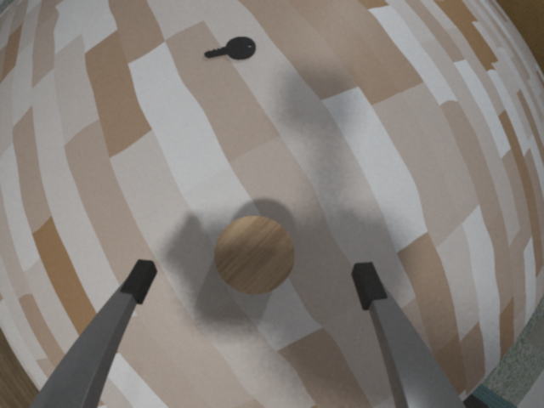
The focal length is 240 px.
In camera coordinates, pixel (434, 290) has a depth of 17.4 centimeters.
distance from the key at (235, 49) to the cylinder at (254, 254) is roughly 16.0 centimeters
Between the key at (235, 49) and the cylinder at (254, 254), the one that comes first in depth is the cylinder.
The camera is separated from pixel (249, 317) by 15.9 centimeters.
